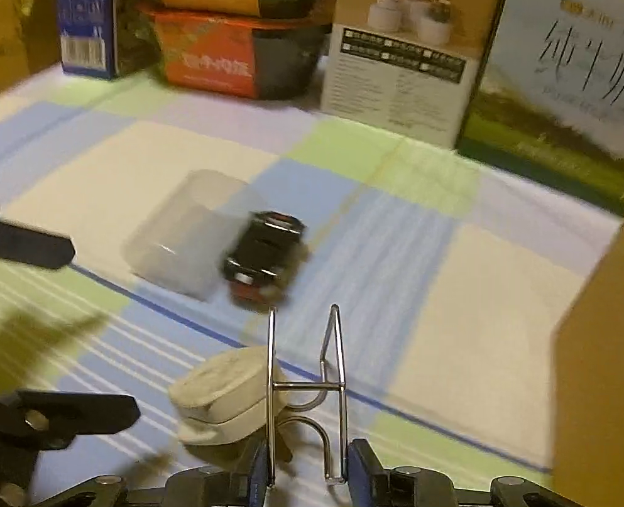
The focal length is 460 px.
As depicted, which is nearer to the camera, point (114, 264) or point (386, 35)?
point (114, 264)

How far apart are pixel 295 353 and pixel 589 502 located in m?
0.152

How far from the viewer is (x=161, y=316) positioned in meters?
0.234

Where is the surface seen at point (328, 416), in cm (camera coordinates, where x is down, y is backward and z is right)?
(7.3, -20.3, 0.8)

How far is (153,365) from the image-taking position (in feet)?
0.692

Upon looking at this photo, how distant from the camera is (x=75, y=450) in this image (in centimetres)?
17.1

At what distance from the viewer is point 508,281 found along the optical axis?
0.953ft

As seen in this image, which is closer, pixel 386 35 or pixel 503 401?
pixel 503 401

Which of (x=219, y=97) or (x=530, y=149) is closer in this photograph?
(x=530, y=149)

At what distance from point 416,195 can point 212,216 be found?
0.154m

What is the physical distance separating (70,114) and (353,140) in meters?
0.270

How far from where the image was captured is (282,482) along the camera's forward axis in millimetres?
176

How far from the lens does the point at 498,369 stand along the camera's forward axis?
235mm

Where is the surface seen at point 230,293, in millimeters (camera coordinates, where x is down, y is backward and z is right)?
(21, -252, -44)

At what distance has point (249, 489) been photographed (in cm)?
9.3

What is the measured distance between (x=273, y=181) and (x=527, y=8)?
0.251 metres

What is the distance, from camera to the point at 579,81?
0.334 meters

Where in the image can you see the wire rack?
[306, 387]
